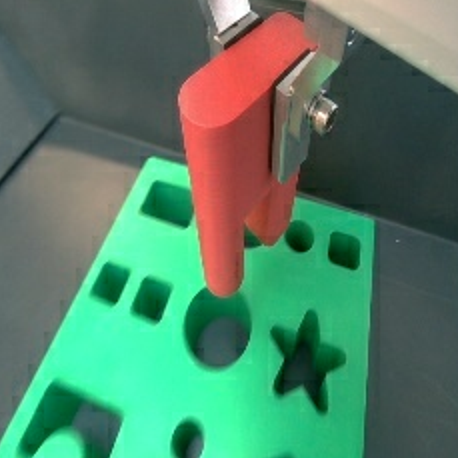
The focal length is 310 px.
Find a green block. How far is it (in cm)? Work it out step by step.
Location: (135, 349)
Edge pixels: (70, 308), (369, 323)
Span in pixels = √((369 − 70)² + (323 − 308)²) = 299 px
True span ≈ 23.6 cm
Depth = focal length × true span ÷ span in pixels = 310 × 23.6 ÷ 299 = 24.5 cm
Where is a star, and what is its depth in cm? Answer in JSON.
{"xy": [309, 361], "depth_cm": 26.9}
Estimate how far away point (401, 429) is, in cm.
24.8
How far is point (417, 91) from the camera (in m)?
0.279
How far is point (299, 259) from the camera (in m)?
0.266
